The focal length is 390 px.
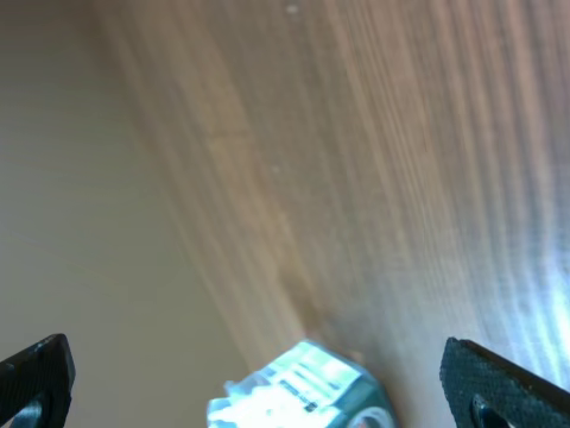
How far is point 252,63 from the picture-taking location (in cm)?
28.1

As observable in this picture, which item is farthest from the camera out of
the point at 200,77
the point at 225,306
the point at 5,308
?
the point at 225,306

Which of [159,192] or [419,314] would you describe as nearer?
[419,314]

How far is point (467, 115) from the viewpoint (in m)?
0.167

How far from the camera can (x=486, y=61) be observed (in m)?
0.149

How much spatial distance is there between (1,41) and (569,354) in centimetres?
68.5

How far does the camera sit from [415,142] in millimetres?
196

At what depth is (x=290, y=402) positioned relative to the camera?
0.326 metres

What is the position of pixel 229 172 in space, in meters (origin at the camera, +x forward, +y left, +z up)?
(0.426, 0.062, 0.046)

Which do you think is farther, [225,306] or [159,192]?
[225,306]

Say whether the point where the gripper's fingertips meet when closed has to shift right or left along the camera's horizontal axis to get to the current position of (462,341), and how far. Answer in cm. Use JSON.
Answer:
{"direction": "right", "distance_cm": 4.6}

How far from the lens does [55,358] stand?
0.083m

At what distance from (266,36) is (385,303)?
208 millimetres

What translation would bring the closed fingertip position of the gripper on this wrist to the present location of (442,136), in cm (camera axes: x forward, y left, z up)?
(8.7, -7.7, 7.1)

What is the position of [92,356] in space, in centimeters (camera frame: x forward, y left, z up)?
(58.9, 30.3, -22.3)

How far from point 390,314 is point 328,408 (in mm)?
91

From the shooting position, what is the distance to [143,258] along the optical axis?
0.623 meters

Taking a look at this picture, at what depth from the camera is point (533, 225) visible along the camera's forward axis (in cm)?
16.6

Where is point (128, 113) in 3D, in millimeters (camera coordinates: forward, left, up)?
(596, 247, 159)

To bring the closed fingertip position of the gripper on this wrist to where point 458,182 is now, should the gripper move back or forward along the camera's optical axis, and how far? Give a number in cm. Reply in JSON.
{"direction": "forward", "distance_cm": 9.2}

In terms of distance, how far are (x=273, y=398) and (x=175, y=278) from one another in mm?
369

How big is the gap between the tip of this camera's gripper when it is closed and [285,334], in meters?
0.473

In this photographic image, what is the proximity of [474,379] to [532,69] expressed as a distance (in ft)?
0.367

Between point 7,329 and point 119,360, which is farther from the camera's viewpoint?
point 119,360

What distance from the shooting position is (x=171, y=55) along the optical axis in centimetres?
39.9

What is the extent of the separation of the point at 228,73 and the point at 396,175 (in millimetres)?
176

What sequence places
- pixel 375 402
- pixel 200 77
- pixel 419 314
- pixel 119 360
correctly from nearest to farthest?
pixel 419 314 → pixel 375 402 → pixel 200 77 → pixel 119 360
